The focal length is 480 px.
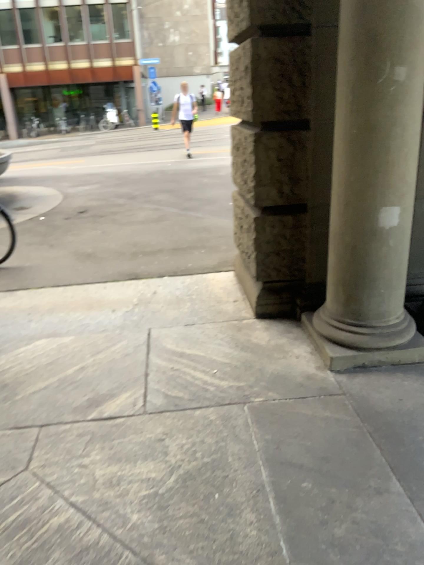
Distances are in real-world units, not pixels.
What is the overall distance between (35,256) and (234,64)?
2950 mm

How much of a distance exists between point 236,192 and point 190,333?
1.01 meters

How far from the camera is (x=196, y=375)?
2.62 metres

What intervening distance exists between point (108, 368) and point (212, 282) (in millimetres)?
1398

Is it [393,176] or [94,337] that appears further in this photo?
[94,337]

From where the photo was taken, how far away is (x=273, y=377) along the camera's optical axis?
2557mm

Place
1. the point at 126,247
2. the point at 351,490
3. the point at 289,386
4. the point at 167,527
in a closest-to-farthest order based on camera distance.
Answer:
the point at 167,527 < the point at 351,490 < the point at 289,386 < the point at 126,247

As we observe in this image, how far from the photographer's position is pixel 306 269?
3184 mm

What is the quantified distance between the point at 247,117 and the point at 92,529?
2357 millimetres

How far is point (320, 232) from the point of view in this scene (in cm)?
308

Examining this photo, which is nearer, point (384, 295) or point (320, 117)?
point (384, 295)

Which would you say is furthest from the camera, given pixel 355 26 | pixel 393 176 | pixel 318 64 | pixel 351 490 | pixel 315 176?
pixel 315 176

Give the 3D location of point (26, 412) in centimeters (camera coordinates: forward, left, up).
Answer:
(238, 92, -68)

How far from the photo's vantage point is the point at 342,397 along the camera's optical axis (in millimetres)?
2355

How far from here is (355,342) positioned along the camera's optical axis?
8.64 ft

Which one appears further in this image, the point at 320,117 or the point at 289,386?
the point at 320,117

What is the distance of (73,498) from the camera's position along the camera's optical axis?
1.84 meters

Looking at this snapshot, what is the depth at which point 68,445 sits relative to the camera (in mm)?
2125

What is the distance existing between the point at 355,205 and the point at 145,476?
1.65 m

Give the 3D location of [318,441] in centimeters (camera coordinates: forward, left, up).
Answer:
(207, -47, -72)

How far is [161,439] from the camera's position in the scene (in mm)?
2145

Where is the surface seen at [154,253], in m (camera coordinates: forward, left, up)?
(4.69, 0.56, 0.22)

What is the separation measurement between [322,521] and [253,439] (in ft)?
1.62
